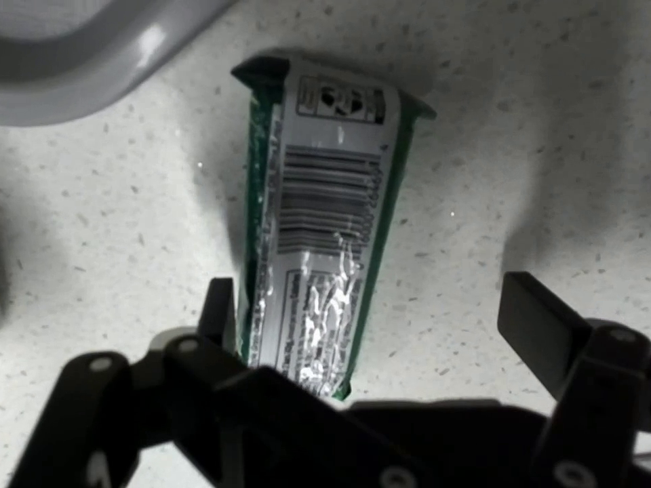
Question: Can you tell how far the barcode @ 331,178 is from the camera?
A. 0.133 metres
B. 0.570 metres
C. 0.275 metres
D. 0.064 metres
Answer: A.

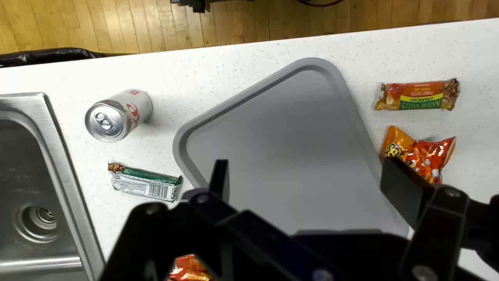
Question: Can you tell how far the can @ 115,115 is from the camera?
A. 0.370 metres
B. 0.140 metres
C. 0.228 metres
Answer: A.

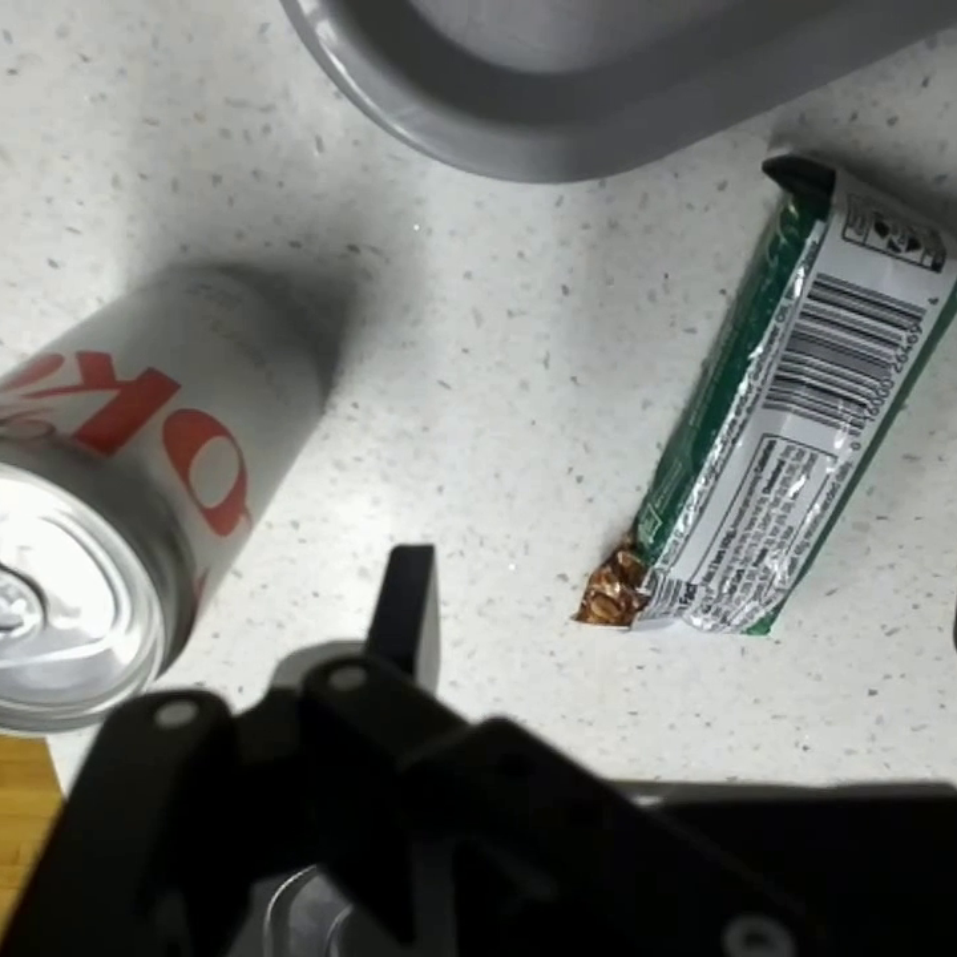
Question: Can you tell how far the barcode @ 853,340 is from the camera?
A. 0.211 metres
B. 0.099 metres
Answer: A.

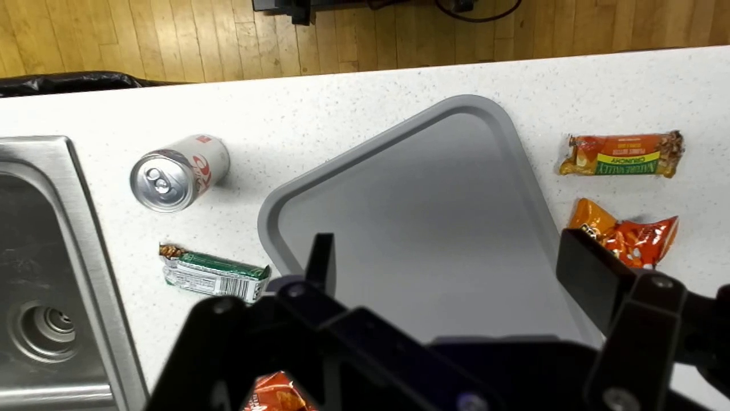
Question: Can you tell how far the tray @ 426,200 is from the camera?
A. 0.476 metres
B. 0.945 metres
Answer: A.

